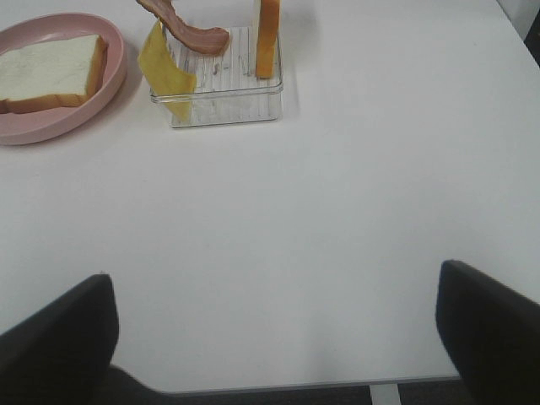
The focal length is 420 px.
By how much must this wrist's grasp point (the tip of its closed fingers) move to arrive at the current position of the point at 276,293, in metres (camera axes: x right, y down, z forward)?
(0.005, 0.053, 0.215)

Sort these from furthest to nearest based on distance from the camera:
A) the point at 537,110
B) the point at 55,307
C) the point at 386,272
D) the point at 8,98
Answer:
the point at 8,98 → the point at 537,110 → the point at 386,272 → the point at 55,307

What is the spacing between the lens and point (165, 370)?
30.9 centimetres

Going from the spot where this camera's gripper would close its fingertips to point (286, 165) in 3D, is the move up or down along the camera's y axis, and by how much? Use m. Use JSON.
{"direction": "up", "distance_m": 0.052}

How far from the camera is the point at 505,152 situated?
0.40m

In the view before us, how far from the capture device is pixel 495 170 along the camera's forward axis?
388 mm

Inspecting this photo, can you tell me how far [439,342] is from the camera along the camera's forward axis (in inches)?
12.03

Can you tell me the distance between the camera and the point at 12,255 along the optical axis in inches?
14.71

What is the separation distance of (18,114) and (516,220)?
511 mm

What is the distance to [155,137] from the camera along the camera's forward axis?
0.44m

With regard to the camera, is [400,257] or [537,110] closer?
[400,257]

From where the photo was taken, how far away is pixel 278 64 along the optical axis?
0.45 metres

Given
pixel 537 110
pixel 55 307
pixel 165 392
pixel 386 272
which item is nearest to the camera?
pixel 55 307

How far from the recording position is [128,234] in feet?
1.24

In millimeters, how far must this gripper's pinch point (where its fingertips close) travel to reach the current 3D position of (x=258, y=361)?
211

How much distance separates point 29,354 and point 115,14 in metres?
0.59

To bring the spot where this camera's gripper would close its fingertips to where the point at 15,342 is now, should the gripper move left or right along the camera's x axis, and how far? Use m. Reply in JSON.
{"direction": "left", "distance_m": 0.050}

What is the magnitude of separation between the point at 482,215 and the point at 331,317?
159 millimetres

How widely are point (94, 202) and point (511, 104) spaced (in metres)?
0.42

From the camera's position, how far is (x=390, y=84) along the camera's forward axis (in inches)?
18.20

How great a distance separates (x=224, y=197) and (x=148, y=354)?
0.478 feet

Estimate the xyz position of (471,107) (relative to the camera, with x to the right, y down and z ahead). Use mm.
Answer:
(206, -81, 435)

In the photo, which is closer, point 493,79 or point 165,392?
point 165,392

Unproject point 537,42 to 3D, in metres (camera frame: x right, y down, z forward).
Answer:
(0.326, -0.177, 0.519)

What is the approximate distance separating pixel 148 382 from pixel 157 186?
174mm

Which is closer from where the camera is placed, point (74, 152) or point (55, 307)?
point (55, 307)

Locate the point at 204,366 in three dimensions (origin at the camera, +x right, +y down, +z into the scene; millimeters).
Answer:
(-47, 130, 309)
